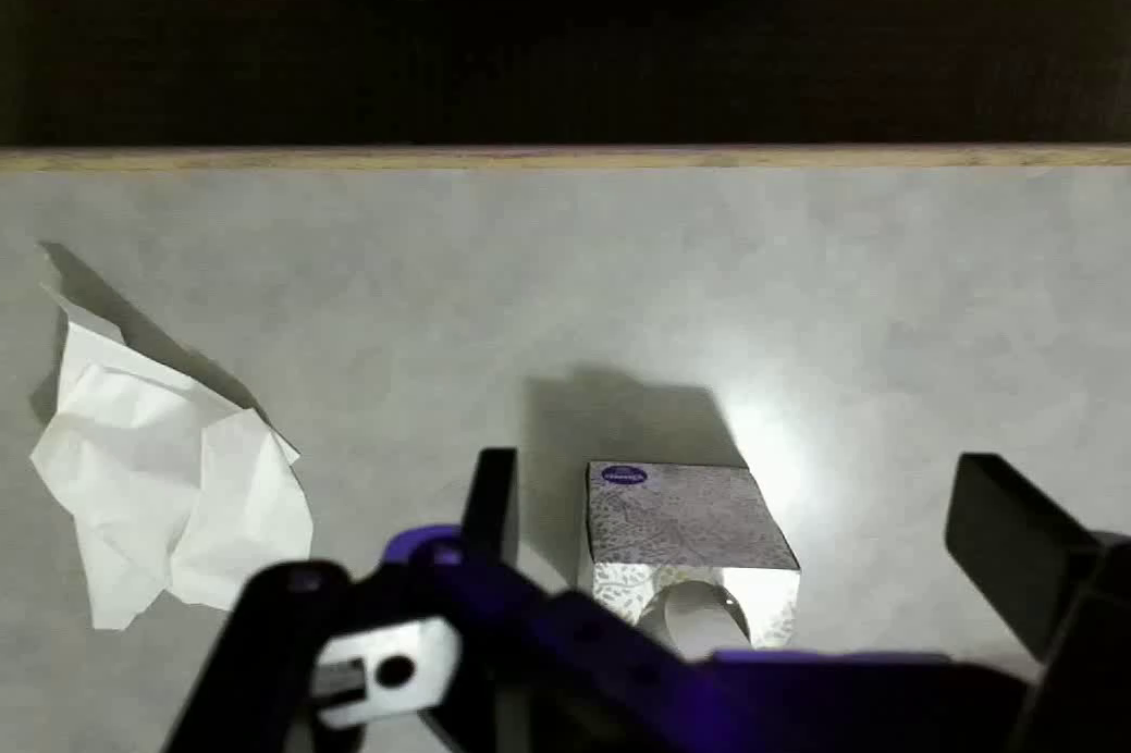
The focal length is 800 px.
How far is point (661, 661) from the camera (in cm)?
8.7
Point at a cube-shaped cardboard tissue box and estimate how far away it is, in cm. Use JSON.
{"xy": [680, 532], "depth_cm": 46.3}
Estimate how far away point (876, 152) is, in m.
0.488
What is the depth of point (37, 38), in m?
1.141
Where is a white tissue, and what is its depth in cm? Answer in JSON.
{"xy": [162, 464], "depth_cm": 52.7}
